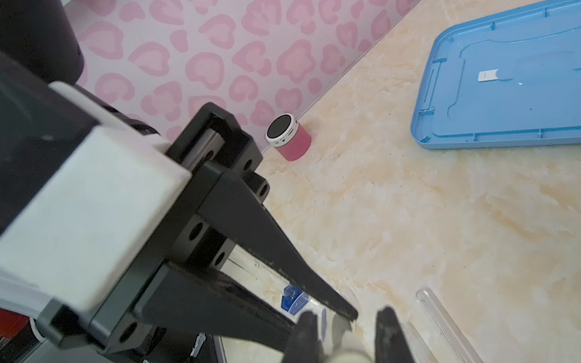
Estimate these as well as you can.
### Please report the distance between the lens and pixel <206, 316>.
~14.7cm

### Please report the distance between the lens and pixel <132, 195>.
~8.3cm

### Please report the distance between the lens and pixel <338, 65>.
~77.3cm

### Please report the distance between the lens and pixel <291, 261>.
~15.5cm

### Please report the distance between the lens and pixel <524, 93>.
~40.1cm

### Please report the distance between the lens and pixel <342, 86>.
~67.6cm

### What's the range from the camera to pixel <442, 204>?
~40.7cm

